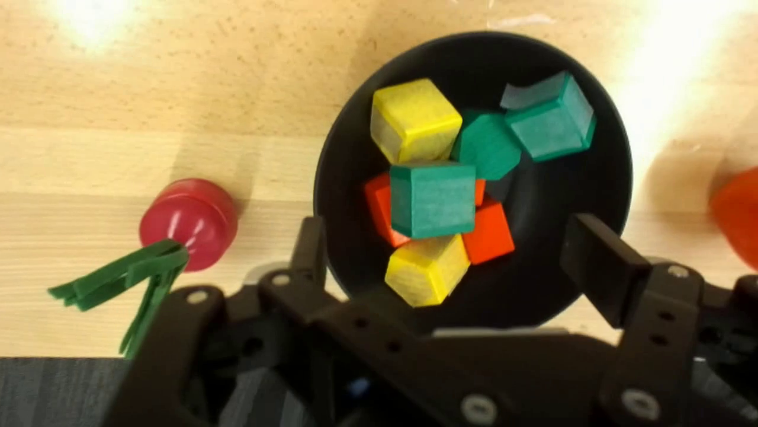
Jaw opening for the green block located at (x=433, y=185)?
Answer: About 4.5 cm, judging by the image.
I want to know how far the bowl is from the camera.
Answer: Somewhere near 27.8 cm.
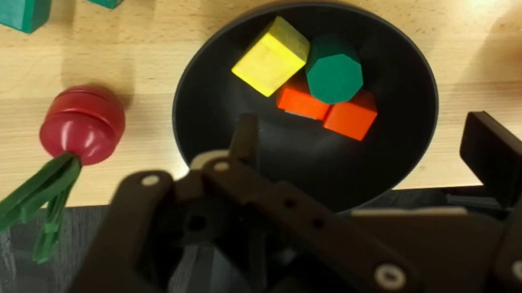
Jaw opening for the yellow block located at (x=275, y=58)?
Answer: About 3.3 cm, judging by the image.
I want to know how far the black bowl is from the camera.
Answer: Somewhere near 29.5 cm.
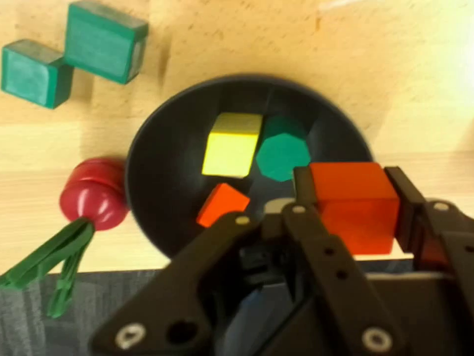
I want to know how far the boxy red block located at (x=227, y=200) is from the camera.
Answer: Somewhere near 29.4 cm.
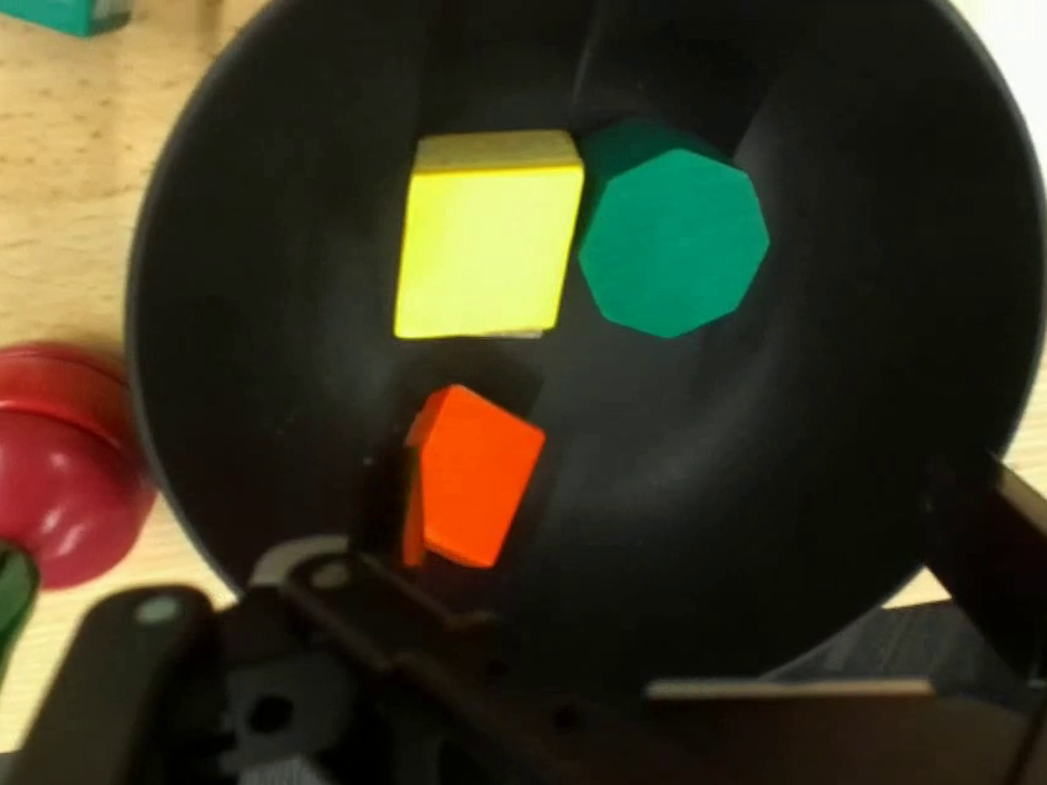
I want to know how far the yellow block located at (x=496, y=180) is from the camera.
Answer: Somewhere near 17.4 cm.
